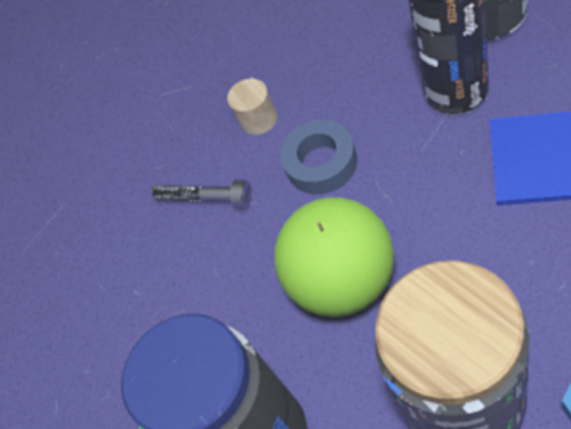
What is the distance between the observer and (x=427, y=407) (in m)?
0.392

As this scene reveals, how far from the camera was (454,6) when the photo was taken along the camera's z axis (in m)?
0.515

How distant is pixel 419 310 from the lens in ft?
1.314

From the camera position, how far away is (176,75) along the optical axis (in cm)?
71.7
